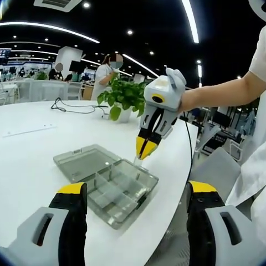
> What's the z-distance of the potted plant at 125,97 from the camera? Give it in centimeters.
The potted plant at 125,97 appears at a camera distance of 68.5 centimeters.
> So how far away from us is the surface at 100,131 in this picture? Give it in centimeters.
The surface at 100,131 sits 55.7 centimeters from the camera.
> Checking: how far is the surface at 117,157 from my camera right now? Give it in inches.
The surface at 117,157 is at a depth of 13.2 inches.
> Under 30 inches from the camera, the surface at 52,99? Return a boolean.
false
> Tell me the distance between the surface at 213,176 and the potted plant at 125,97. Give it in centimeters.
A straight line from the surface at 213,176 to the potted plant at 125,97 would be 61.3 centimeters long.
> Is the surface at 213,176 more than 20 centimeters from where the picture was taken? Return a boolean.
true
